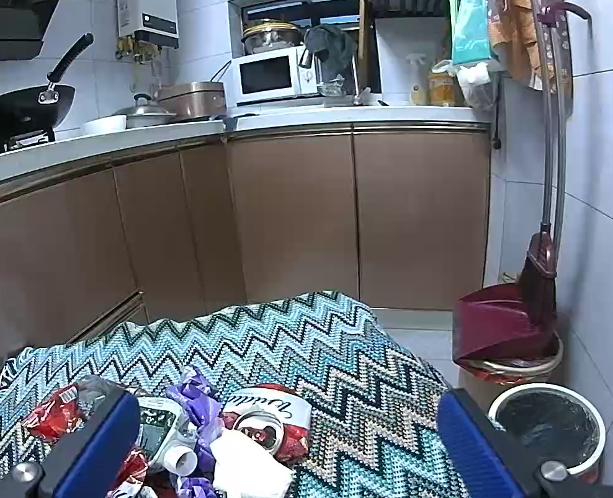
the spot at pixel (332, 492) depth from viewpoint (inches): 11.1
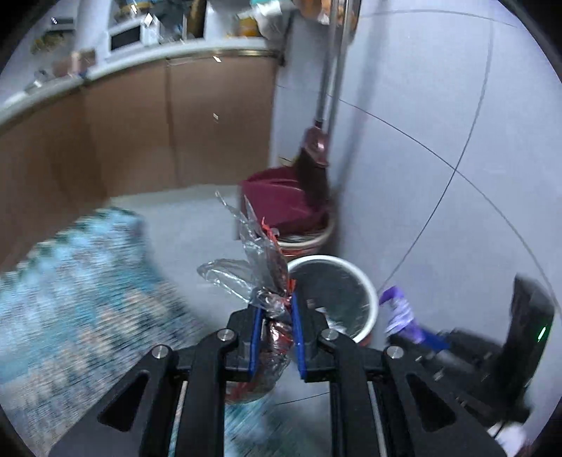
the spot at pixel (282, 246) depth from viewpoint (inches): 21.2
